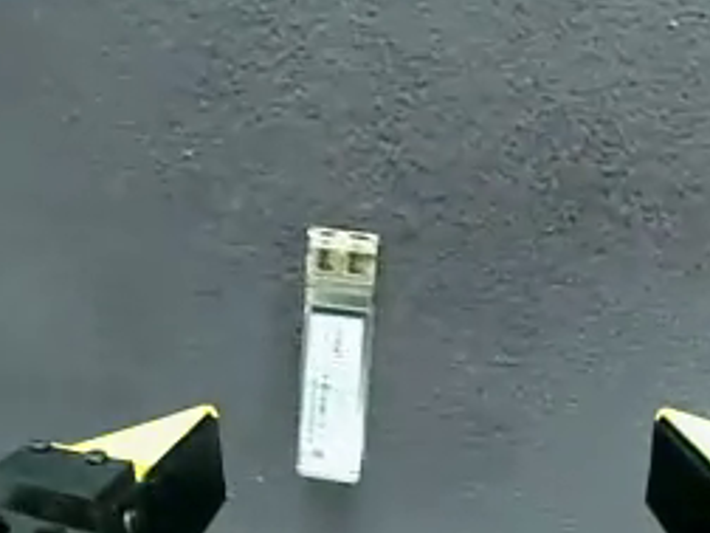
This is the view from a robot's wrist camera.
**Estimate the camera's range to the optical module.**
approximately 12.0 cm

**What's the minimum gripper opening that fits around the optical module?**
approximately 1.4 cm

